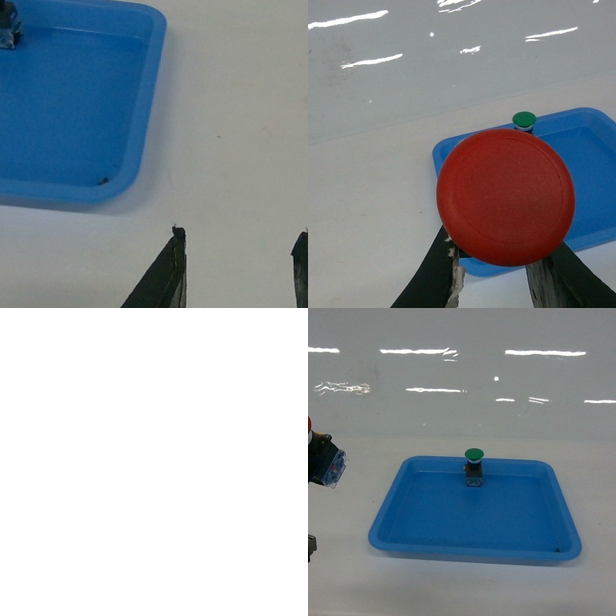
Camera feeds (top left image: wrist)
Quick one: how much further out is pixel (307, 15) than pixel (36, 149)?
16.6cm
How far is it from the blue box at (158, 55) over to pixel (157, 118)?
6.3cm
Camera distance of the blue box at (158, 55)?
39.3cm
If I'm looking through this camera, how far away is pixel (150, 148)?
35.2cm
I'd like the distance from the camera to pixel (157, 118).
37.7cm
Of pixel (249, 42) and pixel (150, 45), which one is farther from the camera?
pixel (249, 42)
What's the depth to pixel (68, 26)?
45.9cm
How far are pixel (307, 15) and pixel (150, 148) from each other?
31.1cm
